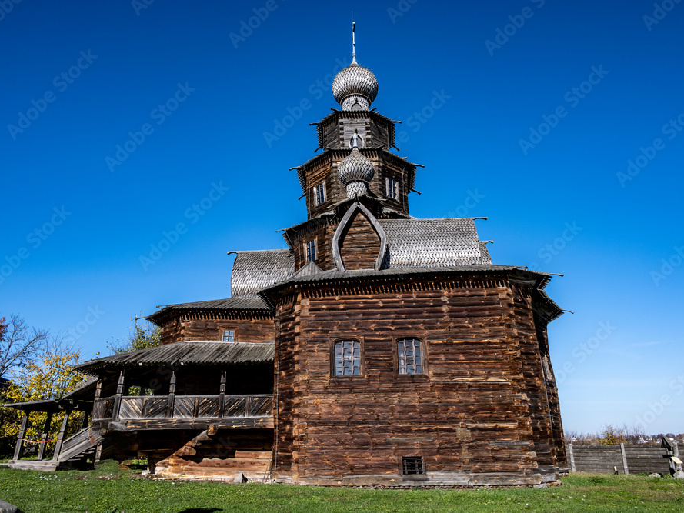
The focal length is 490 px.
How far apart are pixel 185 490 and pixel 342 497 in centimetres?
482

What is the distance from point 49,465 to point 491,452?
1699 cm

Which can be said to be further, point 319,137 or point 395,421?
point 319,137

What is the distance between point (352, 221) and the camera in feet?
69.2

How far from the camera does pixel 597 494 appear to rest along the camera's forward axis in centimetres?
1384

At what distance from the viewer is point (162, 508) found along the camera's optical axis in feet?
37.7

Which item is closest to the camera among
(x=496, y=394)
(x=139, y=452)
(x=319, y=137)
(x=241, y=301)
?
(x=496, y=394)

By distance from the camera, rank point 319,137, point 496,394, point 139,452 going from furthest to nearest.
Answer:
1. point 319,137
2. point 139,452
3. point 496,394

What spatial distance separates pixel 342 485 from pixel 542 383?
798cm

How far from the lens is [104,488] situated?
14782 mm

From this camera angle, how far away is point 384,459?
16.0 metres

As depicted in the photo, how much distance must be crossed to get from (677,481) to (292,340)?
14107mm

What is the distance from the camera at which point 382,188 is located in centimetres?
2588

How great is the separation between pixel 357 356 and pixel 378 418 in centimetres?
218

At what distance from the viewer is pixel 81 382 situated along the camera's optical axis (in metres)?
33.6

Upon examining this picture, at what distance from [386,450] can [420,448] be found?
110 centimetres

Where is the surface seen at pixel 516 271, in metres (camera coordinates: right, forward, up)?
(6.17, 17.23, -0.54)

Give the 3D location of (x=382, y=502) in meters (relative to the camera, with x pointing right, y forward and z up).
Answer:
(1.05, 12.59, -6.31)

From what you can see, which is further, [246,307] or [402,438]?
[246,307]

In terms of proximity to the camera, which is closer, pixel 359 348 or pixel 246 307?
pixel 359 348

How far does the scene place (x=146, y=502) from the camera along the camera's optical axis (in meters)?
12.3

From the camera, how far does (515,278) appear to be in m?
17.5

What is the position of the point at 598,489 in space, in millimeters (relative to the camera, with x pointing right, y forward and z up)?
(7814, 14790, -7081)
